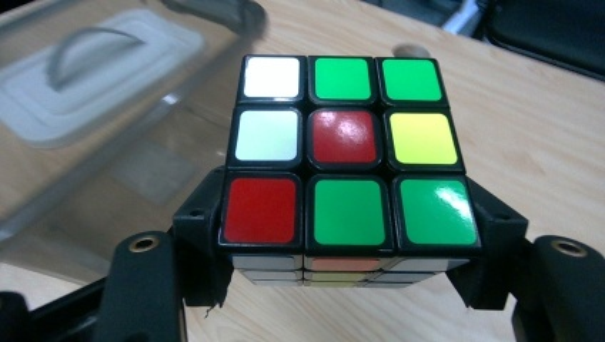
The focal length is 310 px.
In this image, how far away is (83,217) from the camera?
27.0cm

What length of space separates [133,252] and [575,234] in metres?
0.331

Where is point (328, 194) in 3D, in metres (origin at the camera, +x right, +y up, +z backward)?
(0.006, -0.006, -0.073)

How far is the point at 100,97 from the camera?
36.1 centimetres

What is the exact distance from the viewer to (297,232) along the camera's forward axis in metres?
0.069

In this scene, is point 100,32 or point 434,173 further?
point 100,32

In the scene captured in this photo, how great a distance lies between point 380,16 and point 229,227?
0.490 meters

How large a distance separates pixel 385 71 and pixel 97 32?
0.507 metres

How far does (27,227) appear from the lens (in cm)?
26.5

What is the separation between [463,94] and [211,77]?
0.302 m

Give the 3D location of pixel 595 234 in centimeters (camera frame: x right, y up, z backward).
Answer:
(24.7, -5.4, -25.9)

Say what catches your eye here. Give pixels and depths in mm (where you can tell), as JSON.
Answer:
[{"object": "clear lidless container", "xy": [99, 164]}, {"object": "scrambled puzzle cube", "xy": [347, 161], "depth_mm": 77}]

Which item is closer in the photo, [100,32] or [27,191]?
[27,191]

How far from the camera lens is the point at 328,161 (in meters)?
0.077

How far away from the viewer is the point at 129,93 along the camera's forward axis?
14.38 inches

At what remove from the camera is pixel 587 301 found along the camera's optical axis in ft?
0.168

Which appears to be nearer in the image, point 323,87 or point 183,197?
point 323,87

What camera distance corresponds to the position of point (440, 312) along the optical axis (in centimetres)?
22.4
